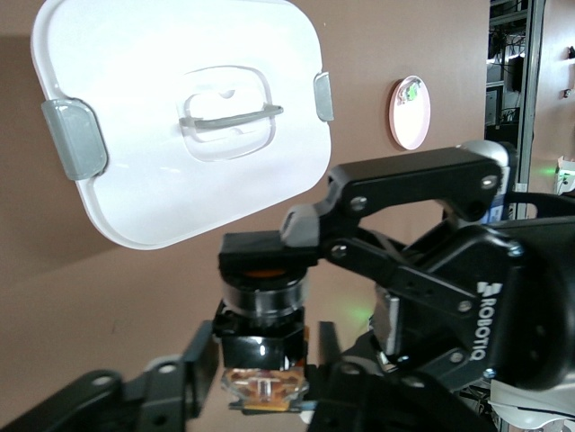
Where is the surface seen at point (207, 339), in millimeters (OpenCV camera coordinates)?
(-34, 49, 141)

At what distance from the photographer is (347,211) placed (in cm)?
12.5

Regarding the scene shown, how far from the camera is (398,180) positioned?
0.121 metres

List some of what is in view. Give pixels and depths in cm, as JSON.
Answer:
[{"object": "orange switch", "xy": [265, 301], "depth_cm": 12.6}]

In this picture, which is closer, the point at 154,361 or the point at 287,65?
the point at 287,65

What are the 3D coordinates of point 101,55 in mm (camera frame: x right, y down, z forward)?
(-160, -139, 291)

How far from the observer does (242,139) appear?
399 mm

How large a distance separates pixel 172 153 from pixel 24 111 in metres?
0.190

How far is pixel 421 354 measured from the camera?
0.151 meters

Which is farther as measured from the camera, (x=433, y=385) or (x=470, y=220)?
(x=470, y=220)

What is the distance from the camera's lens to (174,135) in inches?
13.55

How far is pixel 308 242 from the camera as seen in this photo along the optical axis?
0.130m

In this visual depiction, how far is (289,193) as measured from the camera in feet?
1.522

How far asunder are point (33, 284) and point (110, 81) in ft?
0.892

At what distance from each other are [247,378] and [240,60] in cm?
34.2

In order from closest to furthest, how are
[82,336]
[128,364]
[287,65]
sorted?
[287,65], [82,336], [128,364]

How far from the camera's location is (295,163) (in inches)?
18.09

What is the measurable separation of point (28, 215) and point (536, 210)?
484 millimetres
